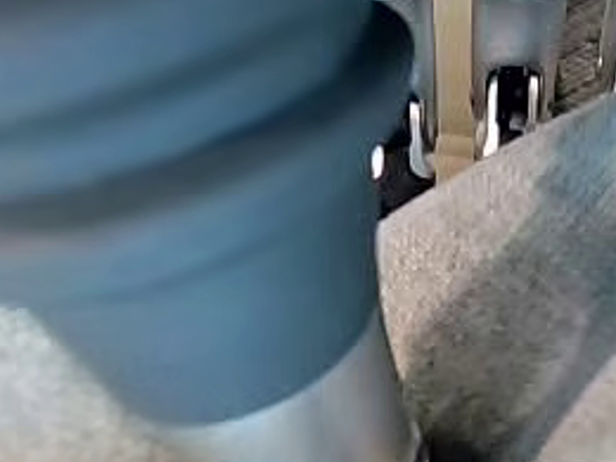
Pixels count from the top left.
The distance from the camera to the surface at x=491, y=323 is 101 millimetres.
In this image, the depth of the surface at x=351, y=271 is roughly 71 millimetres.
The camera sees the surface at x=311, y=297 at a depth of 68 millimetres.
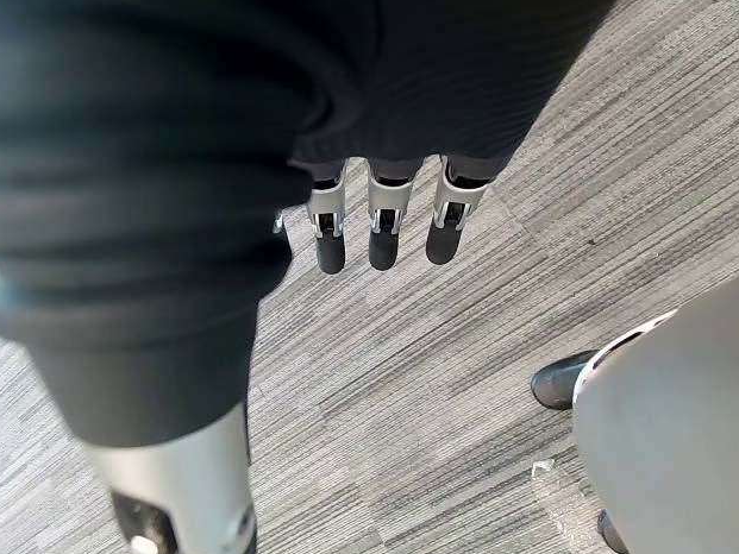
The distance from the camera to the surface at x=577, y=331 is 533 millimetres.
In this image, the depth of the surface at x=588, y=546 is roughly 485 millimetres.
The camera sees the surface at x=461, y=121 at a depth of 78 millimetres.
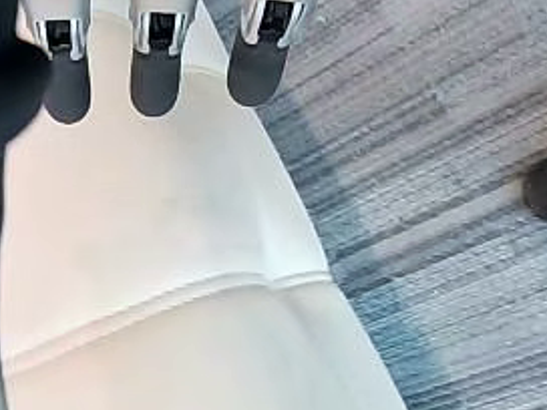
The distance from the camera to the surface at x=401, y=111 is 627 millimetres.
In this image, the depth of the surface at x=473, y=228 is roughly 616 millimetres.
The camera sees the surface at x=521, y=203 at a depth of 605 millimetres.
